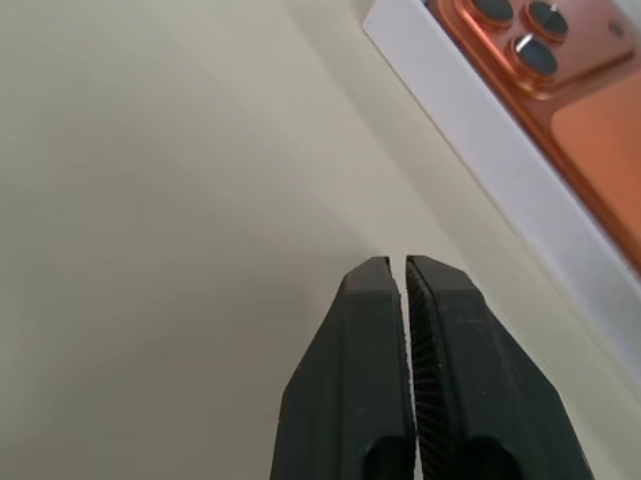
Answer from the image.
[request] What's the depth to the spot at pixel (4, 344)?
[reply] 8.9 cm, roughly.
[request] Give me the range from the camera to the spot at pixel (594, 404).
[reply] The depth is 11.9 cm.
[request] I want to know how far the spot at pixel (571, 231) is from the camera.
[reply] It's about 12.3 cm away.
